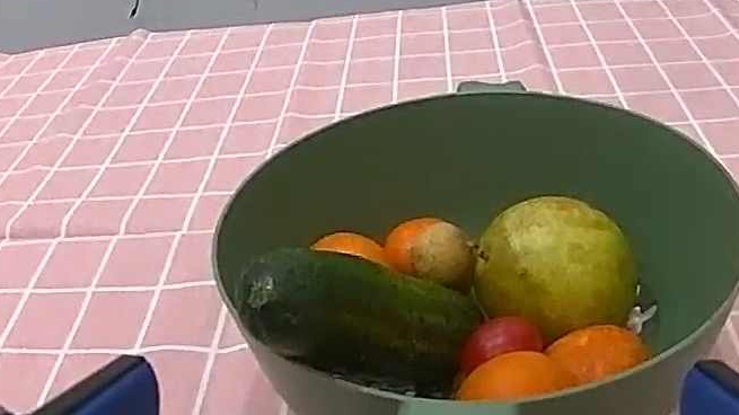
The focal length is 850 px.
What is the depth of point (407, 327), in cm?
26.9
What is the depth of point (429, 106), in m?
0.388
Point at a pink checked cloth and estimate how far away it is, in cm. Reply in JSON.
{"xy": [42, 196], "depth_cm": 50.4}
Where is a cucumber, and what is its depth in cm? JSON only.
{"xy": [355, 319], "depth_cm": 24.3}
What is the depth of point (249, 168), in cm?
51.8
